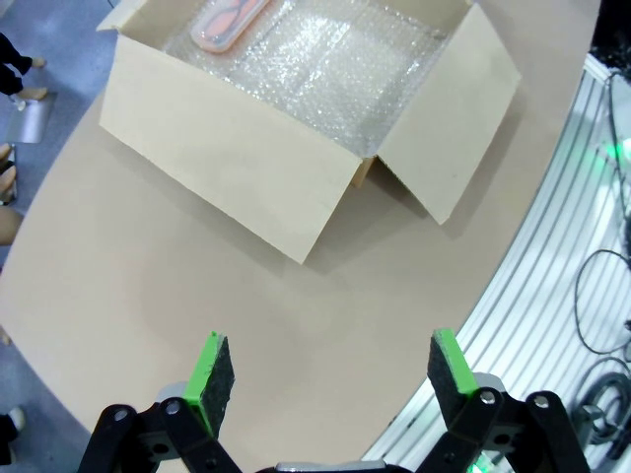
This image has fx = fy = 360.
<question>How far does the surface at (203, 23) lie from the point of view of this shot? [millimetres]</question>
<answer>The camera sees the surface at (203, 23) at a depth of 416 mm.</answer>
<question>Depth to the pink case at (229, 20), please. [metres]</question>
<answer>From the lens, the pink case at (229, 20) is about 0.410 m away.</answer>
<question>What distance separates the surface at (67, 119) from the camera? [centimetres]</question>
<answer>In this image, the depth of the surface at (67, 119) is roughly 147.5 cm.</answer>
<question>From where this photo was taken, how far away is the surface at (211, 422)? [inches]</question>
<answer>The estimated depth of the surface at (211, 422) from the camera is 4.1 in.</answer>
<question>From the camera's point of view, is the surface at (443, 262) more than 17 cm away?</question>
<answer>Yes</answer>
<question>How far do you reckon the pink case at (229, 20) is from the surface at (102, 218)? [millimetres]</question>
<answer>The segment joining the pink case at (229, 20) and the surface at (102, 218) has a length of 318 mm.</answer>
